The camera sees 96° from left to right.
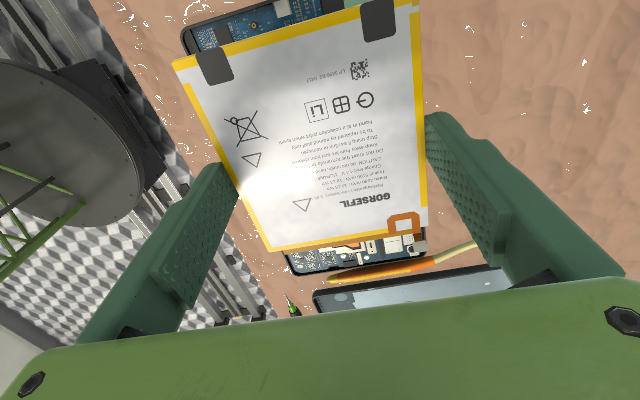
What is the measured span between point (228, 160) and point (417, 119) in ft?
0.299

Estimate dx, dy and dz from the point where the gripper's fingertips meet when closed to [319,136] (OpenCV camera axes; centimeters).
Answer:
(-0.2, -0.9, -1.0)

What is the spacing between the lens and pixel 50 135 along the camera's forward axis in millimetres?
742

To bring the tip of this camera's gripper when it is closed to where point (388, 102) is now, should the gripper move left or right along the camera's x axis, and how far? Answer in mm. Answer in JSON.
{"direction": "right", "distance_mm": 28}

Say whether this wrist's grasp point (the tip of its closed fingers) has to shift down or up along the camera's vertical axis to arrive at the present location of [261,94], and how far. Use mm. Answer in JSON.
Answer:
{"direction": "up", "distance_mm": 24}

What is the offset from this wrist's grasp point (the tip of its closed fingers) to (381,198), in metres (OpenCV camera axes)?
(0.032, 0.020, 0.011)

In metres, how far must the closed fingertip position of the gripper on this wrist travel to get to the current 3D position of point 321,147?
0.008

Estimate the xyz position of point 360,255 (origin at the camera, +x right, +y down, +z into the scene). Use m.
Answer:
(0.036, 0.049, 0.255)

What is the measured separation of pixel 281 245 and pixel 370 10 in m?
0.128

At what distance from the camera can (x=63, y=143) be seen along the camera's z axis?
755 millimetres

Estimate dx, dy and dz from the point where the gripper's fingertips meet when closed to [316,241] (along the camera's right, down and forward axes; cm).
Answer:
(-0.4, 4.6, 3.1)

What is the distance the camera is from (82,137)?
744 mm

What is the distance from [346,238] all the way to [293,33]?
11.0 cm

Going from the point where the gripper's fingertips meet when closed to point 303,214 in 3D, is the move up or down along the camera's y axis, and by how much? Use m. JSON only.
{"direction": "down", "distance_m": 0.029}

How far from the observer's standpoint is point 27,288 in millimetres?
1557

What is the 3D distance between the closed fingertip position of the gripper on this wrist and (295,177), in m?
0.017

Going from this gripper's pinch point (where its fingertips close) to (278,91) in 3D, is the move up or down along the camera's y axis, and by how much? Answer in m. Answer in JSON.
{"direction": "up", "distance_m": 0.025}

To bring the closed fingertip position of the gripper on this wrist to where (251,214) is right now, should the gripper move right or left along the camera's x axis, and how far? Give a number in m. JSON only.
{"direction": "left", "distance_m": 0.040}

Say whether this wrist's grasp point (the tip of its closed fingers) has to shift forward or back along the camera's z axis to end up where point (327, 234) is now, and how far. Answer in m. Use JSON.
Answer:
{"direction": "forward", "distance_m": 0.027}

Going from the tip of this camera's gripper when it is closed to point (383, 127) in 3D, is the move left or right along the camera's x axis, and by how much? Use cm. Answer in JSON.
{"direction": "right", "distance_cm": 2.7}
